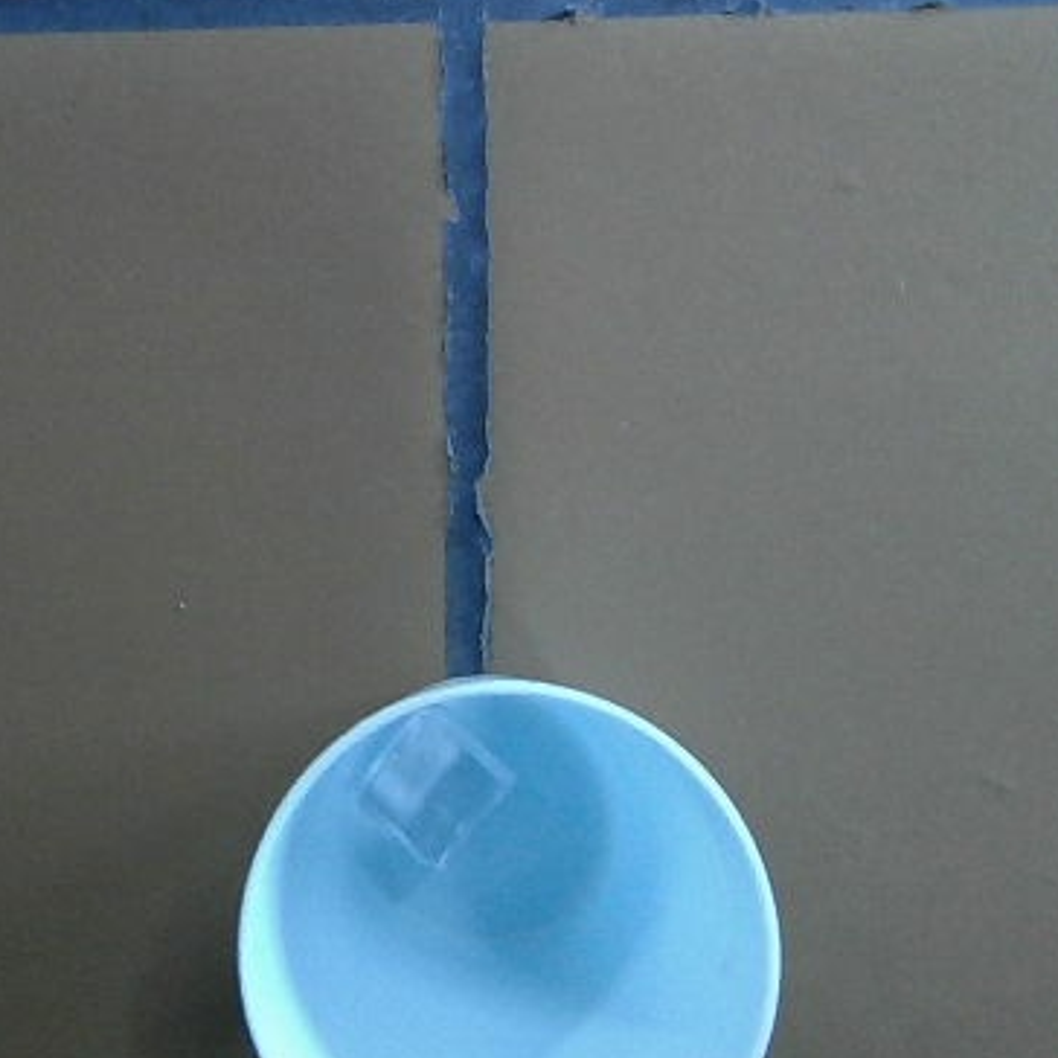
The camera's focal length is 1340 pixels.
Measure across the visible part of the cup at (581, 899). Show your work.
Real size ≈ 7.7 cm
Opposite edges: (242, 899), (774, 899)
Size in pixels = 774 − 242 = 532 px
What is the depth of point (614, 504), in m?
0.28
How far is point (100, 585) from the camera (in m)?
0.28
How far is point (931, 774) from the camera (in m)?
0.27
